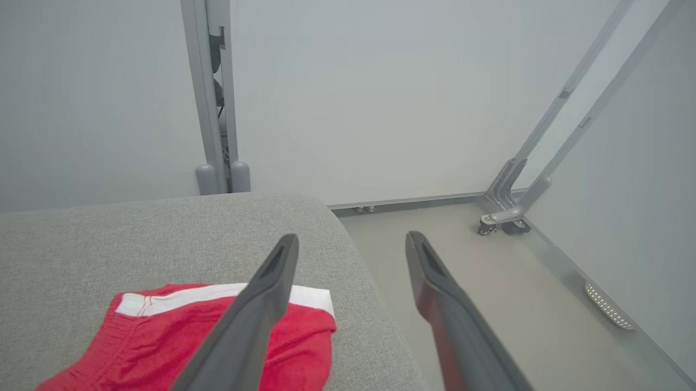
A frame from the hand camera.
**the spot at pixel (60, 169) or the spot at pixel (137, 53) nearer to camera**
spot at pixel (137, 53)

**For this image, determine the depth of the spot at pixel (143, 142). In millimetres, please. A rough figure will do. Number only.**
537

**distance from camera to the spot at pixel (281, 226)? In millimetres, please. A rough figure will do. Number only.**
324

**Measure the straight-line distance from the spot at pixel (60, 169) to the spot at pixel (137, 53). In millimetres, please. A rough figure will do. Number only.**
293

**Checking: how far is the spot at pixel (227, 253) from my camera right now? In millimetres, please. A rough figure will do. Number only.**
273

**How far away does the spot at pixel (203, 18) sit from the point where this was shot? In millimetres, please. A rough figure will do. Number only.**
444

